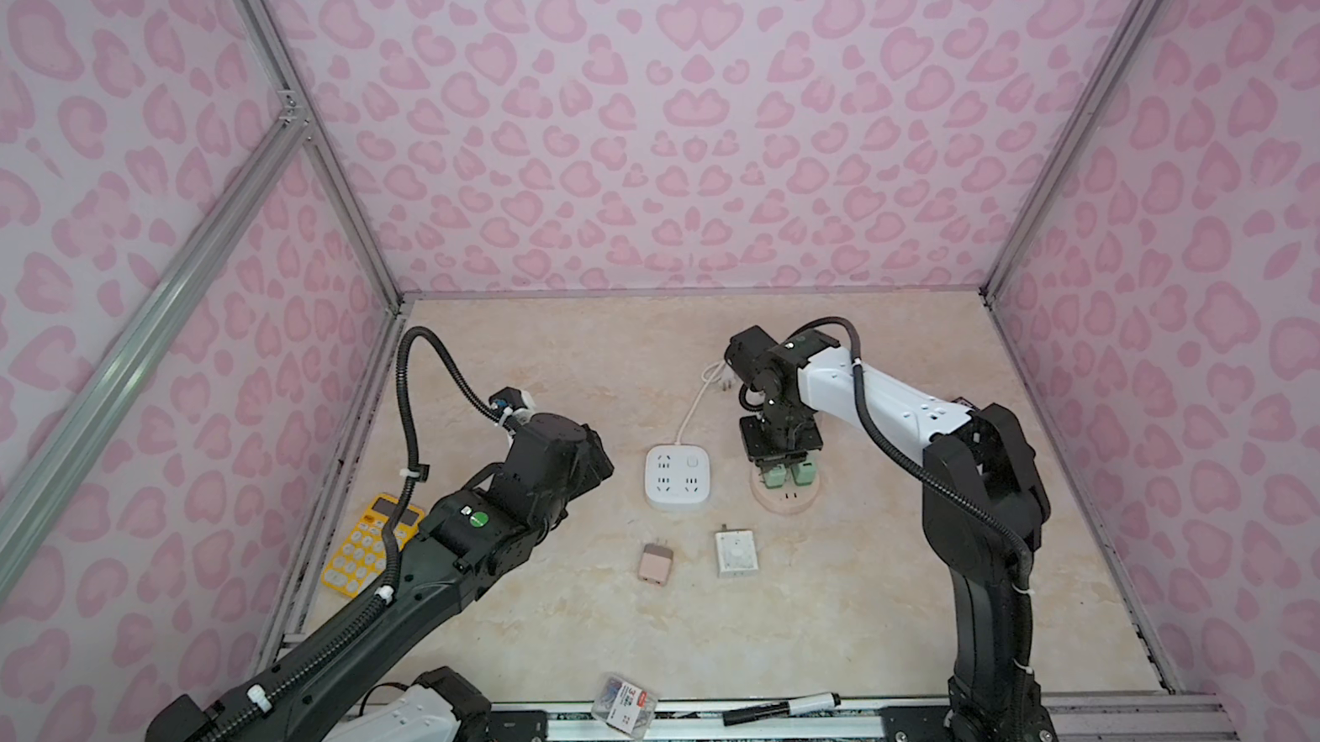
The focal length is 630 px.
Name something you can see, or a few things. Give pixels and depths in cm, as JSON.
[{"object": "aluminium frame post", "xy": [280, 72], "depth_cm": 89.2}, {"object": "small clear plastic box", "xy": [620, 703], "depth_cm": 75.7}, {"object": "pink charger plug", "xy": [657, 558], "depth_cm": 88.1}, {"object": "aluminium diagonal frame bar", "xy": [19, 500], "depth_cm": 53.2}, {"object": "white charger plug", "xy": [736, 549], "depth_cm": 87.6}, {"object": "white square power strip", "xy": [677, 476], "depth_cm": 95.1}]
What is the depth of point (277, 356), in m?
0.934
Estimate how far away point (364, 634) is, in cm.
46.1
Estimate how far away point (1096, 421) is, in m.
0.999
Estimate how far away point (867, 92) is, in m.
0.962
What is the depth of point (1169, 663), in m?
0.847
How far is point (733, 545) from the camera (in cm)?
88.1
